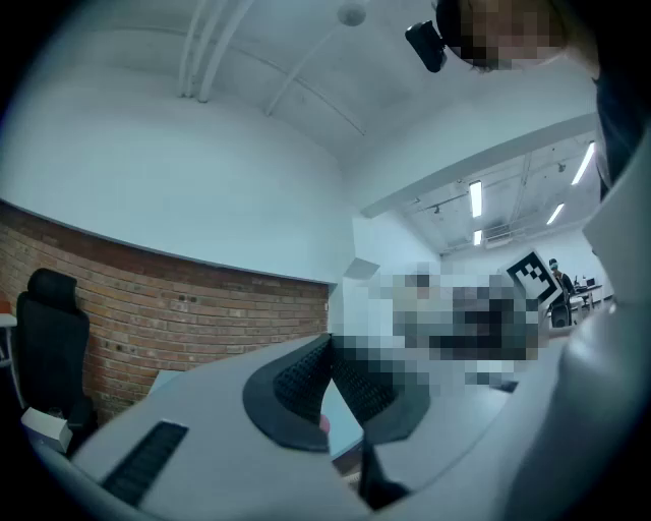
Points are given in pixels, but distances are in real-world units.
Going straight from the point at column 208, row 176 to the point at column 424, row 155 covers one thousand six hundred ninety-three millimetres.
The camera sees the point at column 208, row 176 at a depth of seven hundred eighty-seven millimetres.
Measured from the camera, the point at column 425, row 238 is four thousand twenty-one millimetres away.
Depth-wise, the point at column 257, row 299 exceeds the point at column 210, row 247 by two hundred forty-eight millimetres.
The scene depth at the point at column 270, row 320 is one thousand thirteen millimetres.
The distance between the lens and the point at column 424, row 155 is one thousand fifty-three millimetres.
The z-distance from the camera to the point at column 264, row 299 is one thousand twenty-eight millimetres.
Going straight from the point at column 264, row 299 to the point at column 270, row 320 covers one hundred fifty millimetres.
